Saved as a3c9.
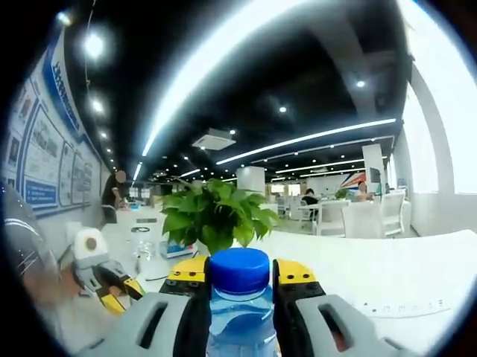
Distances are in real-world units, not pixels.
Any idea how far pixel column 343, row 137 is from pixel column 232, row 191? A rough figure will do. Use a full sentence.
The distance of pixel column 343, row 137 from pixel column 232, row 191 is about 4.5 meters.

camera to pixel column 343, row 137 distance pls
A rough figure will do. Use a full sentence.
In this image, the depth of pixel column 343, row 137 is roughly 3.7 meters.

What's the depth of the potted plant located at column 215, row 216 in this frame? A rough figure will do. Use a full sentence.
Judging by eye, the potted plant located at column 215, row 216 is 0.4 meters from the camera.

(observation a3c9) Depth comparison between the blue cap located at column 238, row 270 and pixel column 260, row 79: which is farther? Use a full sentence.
Between the blue cap located at column 238, row 270 and pixel column 260, row 79, the greater distance from the camera belongs to pixel column 260, row 79.

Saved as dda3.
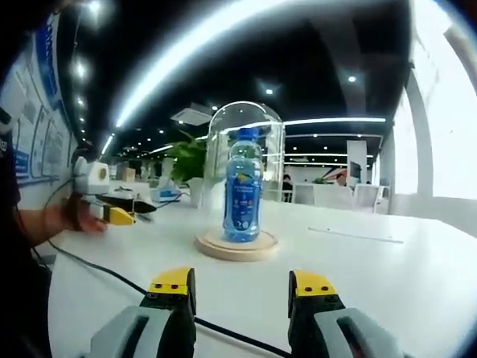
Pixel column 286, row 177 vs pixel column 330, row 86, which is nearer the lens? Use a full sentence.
The nearer to the camera, of pixel column 286, row 177 and pixel column 330, row 86, is pixel column 330, row 86.

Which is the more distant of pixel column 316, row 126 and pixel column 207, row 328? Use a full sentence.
Between pixel column 316, row 126 and pixel column 207, row 328, the object deeper in the scene is pixel column 316, row 126.

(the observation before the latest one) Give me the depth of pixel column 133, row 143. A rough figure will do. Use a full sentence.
The camera sees pixel column 133, row 143 at a depth of 3.7 meters.

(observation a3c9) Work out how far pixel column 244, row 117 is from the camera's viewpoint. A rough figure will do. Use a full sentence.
Measured from the camera, pixel column 244, row 117 is 3.2 meters away.

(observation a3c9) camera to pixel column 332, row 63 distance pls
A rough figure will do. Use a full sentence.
From where the picture was taken, pixel column 332, row 63 is about 1.5 meters away.

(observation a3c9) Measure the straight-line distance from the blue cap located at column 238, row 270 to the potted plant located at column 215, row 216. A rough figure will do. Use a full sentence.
The straight-line distance between the blue cap located at column 238, row 270 and the potted plant located at column 215, row 216 is 0.3 meters.

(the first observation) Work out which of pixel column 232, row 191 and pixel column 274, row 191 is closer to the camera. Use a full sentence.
For pixel column 232, row 191 versus pixel column 274, row 191, closer to the camera is pixel column 232, row 191.

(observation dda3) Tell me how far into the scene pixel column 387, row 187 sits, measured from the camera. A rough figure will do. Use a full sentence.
Seen from the camera, pixel column 387, row 187 lies at a depth of 2.9 meters.

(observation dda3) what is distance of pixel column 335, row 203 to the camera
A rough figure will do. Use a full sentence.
In camera coordinates, pixel column 335, row 203 has a depth of 1.3 meters.

